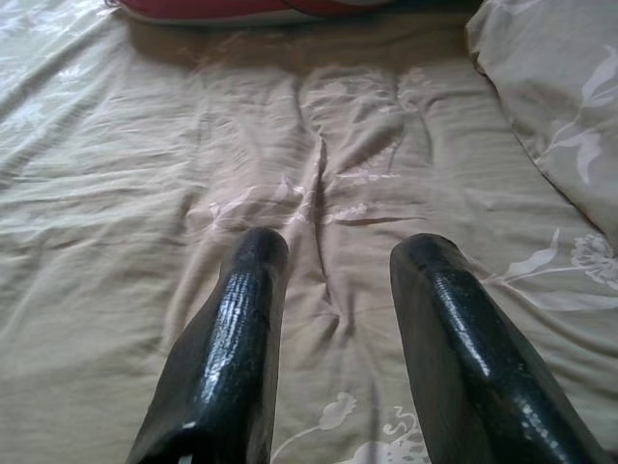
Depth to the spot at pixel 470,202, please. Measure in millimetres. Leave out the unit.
396
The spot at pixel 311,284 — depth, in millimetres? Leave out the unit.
341
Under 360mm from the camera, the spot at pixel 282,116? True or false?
false
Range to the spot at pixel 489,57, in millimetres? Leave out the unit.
494
